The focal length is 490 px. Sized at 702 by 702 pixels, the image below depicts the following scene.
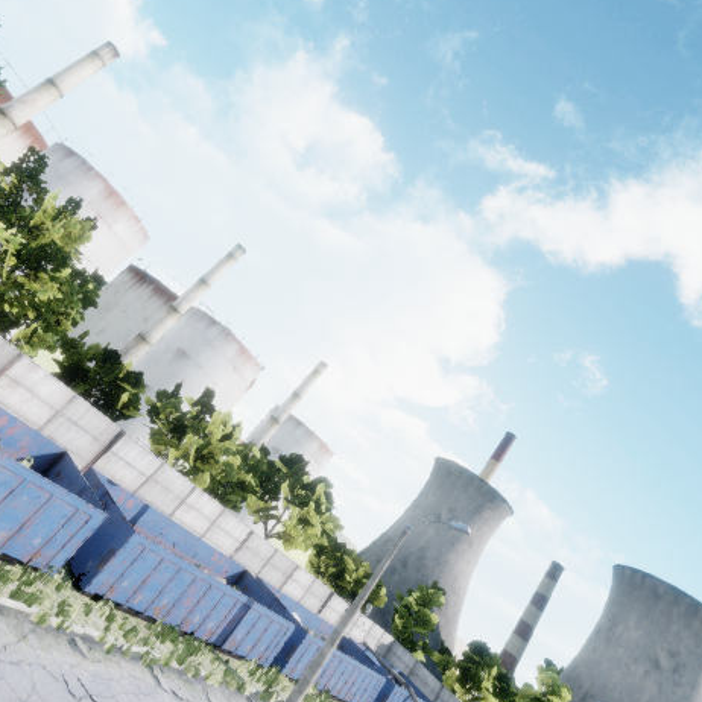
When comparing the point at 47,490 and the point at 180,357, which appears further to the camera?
the point at 180,357

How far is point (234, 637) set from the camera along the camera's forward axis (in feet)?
70.4

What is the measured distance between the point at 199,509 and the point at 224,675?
9075 mm

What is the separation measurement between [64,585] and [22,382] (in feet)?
26.1

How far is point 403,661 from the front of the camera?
4835 centimetres

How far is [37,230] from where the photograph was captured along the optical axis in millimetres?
21203

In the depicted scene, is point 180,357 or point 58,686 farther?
point 180,357

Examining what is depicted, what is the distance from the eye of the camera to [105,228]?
45.8 meters

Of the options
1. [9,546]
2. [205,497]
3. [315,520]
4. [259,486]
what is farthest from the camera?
[259,486]

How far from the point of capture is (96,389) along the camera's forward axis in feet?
88.0

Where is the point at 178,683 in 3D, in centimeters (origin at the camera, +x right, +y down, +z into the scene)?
(-544, 1023, 1601)

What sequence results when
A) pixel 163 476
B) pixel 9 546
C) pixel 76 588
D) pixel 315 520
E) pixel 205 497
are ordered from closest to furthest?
pixel 9 546 → pixel 76 588 → pixel 163 476 → pixel 205 497 → pixel 315 520

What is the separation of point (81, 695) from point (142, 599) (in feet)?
19.2

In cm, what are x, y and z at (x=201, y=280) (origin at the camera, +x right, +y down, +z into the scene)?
(-1826, -874, 5744)

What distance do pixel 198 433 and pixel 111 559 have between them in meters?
15.9

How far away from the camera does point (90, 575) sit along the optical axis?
51.6 feet

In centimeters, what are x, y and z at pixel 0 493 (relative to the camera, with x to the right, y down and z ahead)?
(-923, 367, 1280)

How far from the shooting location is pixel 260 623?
882 inches

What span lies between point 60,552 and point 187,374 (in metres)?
46.6

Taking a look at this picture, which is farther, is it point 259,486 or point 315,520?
point 259,486

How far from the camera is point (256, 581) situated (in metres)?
26.5

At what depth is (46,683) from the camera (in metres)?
11.0

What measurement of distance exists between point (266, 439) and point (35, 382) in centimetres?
5380
